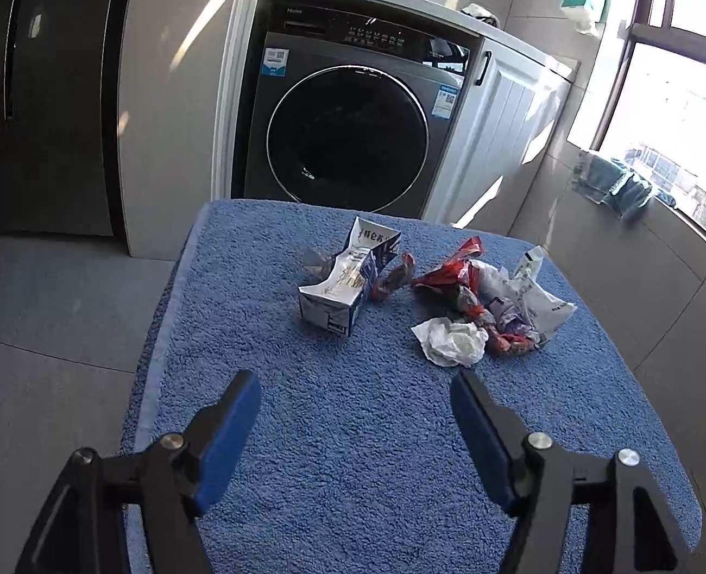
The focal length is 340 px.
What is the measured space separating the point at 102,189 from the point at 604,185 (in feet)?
5.312

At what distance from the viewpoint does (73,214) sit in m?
0.884

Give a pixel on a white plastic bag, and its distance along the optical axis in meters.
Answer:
(534, 295), 0.329 meters

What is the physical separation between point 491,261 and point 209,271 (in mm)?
396

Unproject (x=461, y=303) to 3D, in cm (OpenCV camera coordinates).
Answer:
(10.8, 1.7, 31.9)

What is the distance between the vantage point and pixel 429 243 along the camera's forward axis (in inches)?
18.79

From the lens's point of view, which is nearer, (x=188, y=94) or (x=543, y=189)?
(x=188, y=94)

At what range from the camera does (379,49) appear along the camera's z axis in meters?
0.752

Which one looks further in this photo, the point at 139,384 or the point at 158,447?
the point at 139,384

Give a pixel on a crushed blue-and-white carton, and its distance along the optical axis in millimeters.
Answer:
(346, 280), 299 millimeters

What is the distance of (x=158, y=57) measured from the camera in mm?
613

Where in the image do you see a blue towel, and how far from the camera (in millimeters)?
(361,462), 213 millimeters

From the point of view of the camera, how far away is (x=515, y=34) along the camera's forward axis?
3.673 feet

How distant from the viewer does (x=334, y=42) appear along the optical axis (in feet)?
2.389

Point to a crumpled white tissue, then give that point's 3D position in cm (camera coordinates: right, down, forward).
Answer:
(451, 341), at (9.1, 5.1, 29.8)

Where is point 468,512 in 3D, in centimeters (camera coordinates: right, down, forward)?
(8.4, 16.4, 19.1)

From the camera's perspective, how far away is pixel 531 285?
1.083ft

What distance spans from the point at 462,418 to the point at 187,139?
96.7 cm

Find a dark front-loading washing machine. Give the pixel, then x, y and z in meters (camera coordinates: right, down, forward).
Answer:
(350, 131), at (-0.008, -0.455, 0.900)

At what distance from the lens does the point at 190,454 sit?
6.7 centimetres

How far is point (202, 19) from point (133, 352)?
2.926ft

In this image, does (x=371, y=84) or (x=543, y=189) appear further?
(x=543, y=189)
